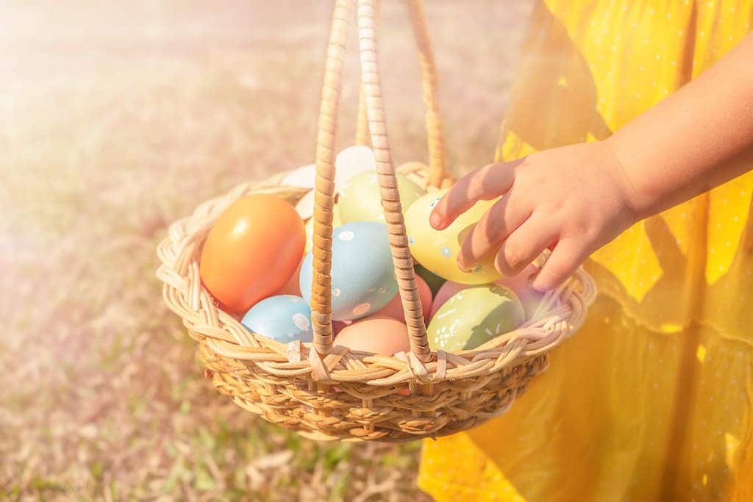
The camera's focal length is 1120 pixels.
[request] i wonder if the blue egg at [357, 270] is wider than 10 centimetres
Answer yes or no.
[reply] no
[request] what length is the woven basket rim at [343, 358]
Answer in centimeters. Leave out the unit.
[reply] 18.0
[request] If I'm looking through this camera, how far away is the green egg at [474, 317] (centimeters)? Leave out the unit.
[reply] 53.3
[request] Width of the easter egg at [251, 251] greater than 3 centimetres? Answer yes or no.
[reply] yes
